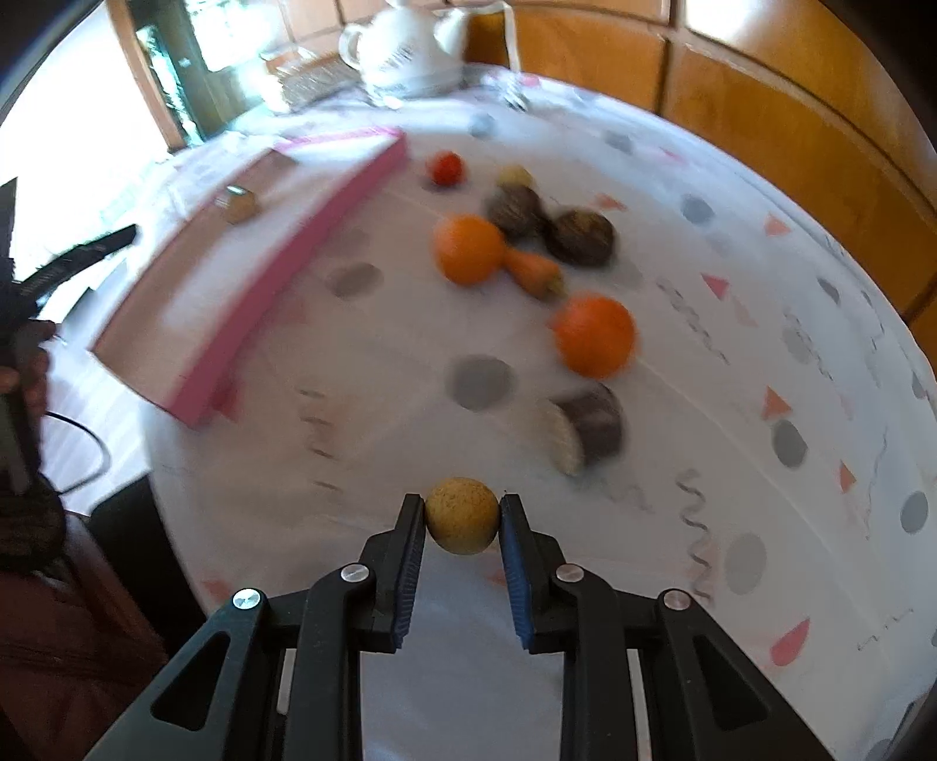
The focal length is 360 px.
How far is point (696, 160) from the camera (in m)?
0.241
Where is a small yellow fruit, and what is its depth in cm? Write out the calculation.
Pixel: (463, 513)
Edges: (462, 477), (462, 554)
Apparent span = 554 - 477 = 77 px
True span ≈ 2.5 cm
Distance = focal length × true span / apparent span = 360 × 2.5 / 77 = 11.7 cm
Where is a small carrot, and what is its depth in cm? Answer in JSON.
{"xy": [534, 273], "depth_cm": 17.4}
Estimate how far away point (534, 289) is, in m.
0.178
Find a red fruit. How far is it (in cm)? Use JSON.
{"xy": [447, 170], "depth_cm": 22.5}
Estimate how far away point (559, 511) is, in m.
0.141
